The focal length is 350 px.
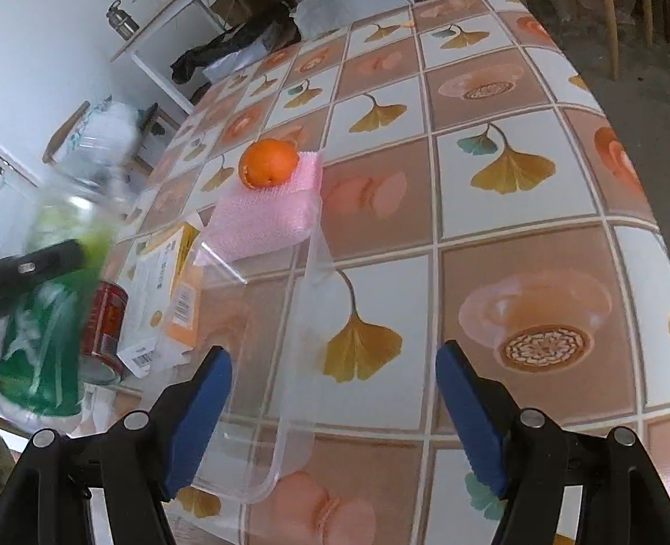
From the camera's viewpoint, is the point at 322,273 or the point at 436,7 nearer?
the point at 322,273

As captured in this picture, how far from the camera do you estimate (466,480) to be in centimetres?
11.8

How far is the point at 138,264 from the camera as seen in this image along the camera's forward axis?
0.974 ft

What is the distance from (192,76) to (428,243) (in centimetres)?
149.1

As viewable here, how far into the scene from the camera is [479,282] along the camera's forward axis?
0.16m

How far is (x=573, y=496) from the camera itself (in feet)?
0.30

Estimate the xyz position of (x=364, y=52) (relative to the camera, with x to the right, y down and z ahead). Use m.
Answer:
(0.036, -0.264, 0.362)

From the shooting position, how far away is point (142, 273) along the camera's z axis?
282 mm

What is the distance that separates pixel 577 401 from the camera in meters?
0.11

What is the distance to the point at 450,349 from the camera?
0.340ft

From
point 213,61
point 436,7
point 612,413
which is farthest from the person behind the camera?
point 213,61

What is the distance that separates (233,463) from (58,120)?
1.82 m

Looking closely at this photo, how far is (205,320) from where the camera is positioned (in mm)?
255

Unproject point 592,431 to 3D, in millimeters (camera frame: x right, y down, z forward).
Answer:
(102, 64, 101)

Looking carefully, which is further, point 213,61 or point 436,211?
point 213,61

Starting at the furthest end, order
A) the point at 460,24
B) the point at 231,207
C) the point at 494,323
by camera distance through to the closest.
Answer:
1. the point at 460,24
2. the point at 231,207
3. the point at 494,323

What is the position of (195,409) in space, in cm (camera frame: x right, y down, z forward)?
(-3.6, 3.6, 8.1)

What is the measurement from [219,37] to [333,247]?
1457 mm

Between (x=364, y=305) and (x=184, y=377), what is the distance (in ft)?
0.48

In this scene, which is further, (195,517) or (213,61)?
(213,61)

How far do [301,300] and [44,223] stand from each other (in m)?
0.17

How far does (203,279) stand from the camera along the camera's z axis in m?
0.28

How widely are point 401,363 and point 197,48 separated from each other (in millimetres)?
1509
